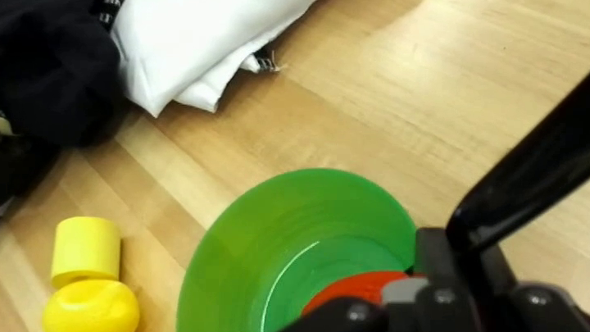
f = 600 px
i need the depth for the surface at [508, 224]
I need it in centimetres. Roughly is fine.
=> About 13 centimetres.
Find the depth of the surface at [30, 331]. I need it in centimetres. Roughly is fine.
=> Its depth is about 41 centimetres.
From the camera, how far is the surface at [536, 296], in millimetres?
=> Around 121 millimetres.
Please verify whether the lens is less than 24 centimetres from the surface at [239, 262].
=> no
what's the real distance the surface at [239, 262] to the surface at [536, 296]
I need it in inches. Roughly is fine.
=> Just about 8 inches.
